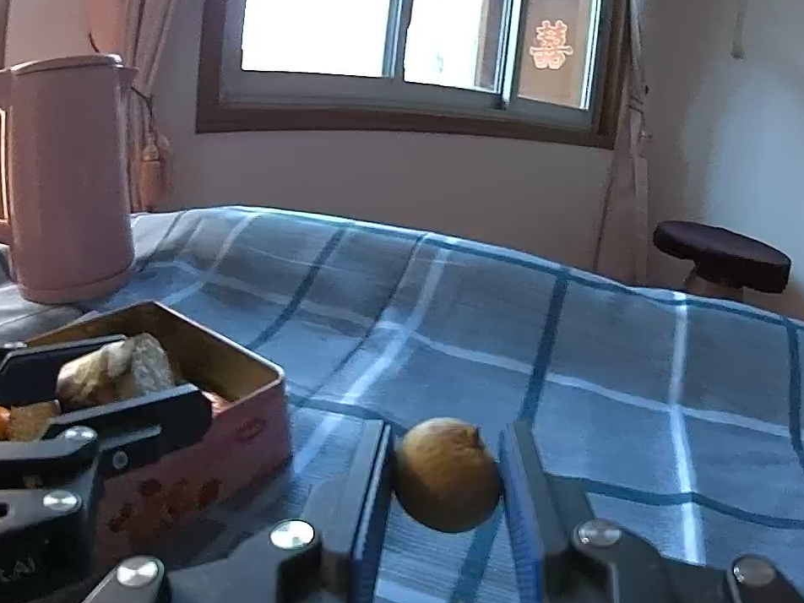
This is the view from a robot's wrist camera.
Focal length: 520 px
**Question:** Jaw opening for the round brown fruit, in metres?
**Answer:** 0.023 m

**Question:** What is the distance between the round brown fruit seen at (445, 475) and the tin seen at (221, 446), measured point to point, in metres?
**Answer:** 0.152 m

